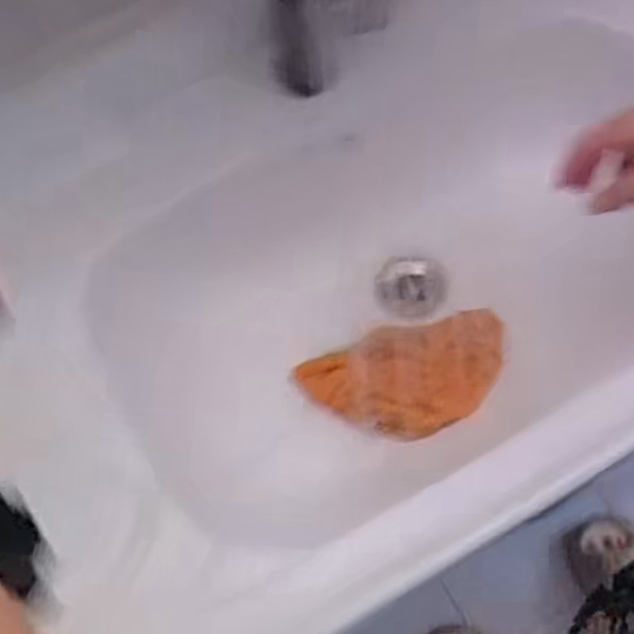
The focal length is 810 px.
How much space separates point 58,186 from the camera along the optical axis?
2.250 feet

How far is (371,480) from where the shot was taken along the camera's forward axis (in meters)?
0.64

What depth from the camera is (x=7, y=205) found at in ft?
2.22

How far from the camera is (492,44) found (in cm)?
70.0

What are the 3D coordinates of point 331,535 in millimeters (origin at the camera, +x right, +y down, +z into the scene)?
(11, 160, 582)

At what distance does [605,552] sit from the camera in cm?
119.5

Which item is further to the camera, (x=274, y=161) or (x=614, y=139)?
(x=274, y=161)

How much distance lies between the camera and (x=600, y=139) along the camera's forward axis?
1.684ft

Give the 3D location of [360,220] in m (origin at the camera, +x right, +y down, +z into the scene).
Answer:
(0.042, -0.089, 0.756)

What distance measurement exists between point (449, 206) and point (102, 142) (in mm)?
307

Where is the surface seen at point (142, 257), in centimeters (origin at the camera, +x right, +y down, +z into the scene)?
(-14.7, -5.0, 71.8)

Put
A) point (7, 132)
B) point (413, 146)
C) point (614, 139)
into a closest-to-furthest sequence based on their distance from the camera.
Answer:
point (614, 139) → point (7, 132) → point (413, 146)

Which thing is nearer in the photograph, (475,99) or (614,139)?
(614,139)

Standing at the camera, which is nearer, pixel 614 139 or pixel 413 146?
pixel 614 139

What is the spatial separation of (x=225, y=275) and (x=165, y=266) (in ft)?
0.17

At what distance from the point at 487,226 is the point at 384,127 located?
0.454ft

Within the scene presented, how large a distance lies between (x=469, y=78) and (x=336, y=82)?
117 mm

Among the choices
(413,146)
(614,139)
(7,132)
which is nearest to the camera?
(614,139)

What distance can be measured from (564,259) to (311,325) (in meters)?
0.24

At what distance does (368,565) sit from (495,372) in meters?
0.23

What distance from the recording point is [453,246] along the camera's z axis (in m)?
0.77

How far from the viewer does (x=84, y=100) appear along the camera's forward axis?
67.0 centimetres

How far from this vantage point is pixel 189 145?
0.70 metres
